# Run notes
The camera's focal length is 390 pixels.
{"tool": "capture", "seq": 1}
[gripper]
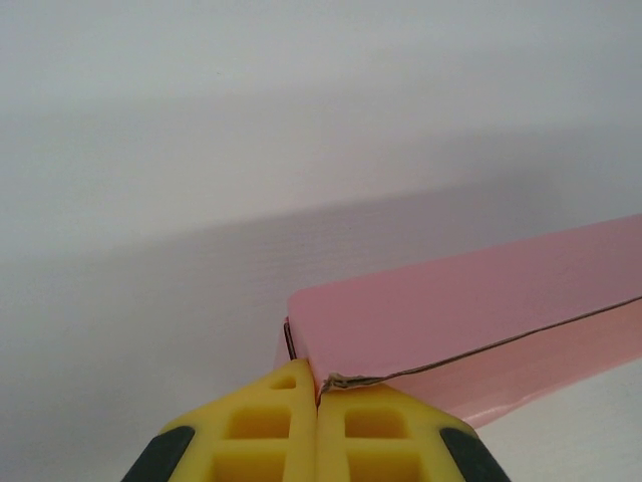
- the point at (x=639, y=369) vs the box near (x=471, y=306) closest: The box near (x=471, y=306)
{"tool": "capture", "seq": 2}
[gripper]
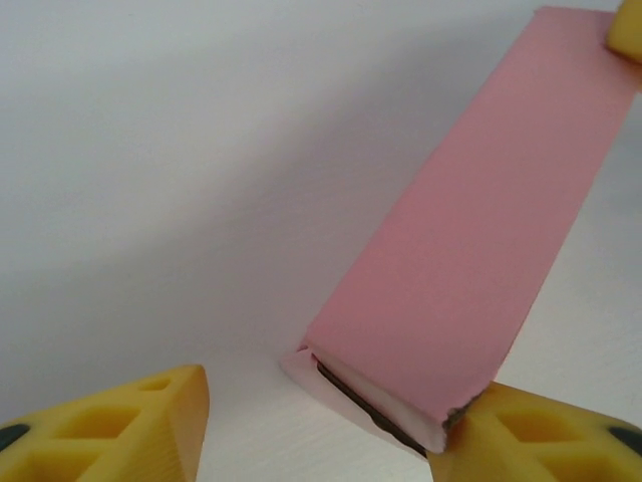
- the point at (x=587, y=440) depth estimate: 2.4 inches
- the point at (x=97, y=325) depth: 7.0 inches
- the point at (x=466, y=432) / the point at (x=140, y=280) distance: 6.4 inches
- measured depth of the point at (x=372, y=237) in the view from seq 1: 9.1 inches
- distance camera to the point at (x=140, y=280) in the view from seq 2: 7.4 inches
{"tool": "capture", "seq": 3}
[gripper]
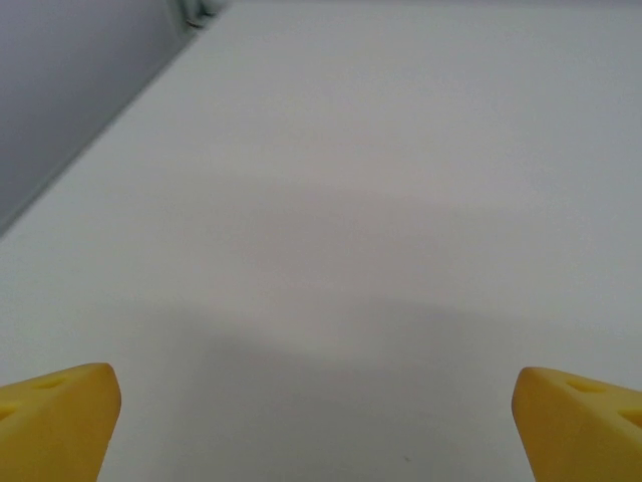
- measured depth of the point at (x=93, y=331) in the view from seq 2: 7.0 inches
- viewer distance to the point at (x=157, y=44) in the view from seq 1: 10.3 inches
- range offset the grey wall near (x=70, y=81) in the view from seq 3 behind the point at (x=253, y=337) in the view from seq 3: 5.8 inches
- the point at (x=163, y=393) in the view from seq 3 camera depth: 6.6 inches
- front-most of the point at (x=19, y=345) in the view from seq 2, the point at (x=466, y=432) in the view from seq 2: The point at (x=466, y=432) in the view from seq 2
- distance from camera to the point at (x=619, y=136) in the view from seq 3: 10.0 inches
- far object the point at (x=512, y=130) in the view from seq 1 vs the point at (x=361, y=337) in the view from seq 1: The point at (x=512, y=130) in the view from seq 1
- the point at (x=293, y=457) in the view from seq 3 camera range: 5.8 inches
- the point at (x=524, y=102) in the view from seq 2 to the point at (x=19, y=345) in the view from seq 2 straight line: 8.5 inches
